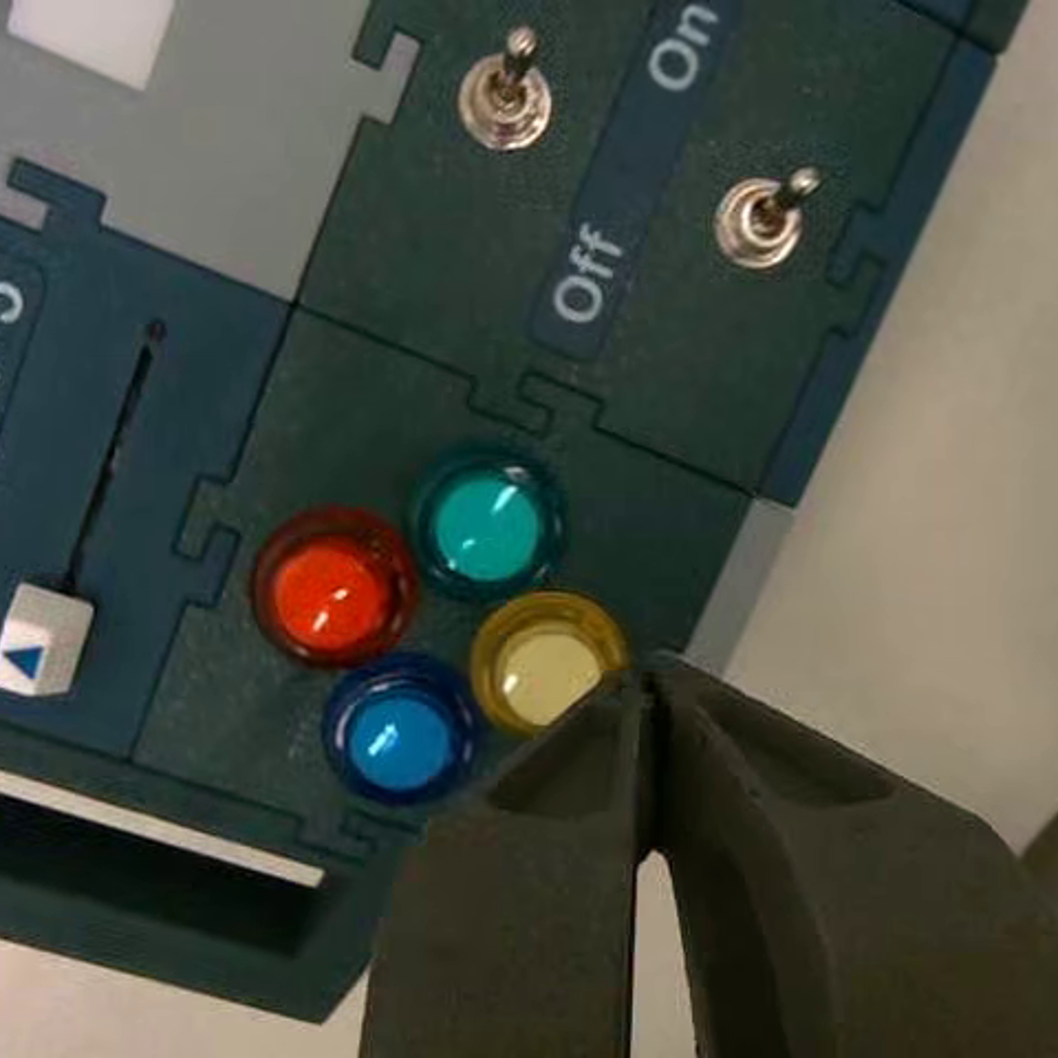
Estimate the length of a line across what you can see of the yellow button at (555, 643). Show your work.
Actual size ≈ 3.3 cm
Opposite edges: (476, 701), (605, 608)
Apparent size = sqrt((605 - 476)^2 + (701 - 608)^2) = 159 px
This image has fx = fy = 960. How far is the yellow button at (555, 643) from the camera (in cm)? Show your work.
Distance = focal length * actual size / apparent size = 960 * 3.3 / 159 = 19.9 cm
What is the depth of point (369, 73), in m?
0.174
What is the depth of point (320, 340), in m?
0.183
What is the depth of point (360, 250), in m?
0.180
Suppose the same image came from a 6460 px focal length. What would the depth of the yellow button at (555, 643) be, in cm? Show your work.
Distance = focal length * actual size / apparent size = 6460 * 3.3 / 159 = 134.1 cm
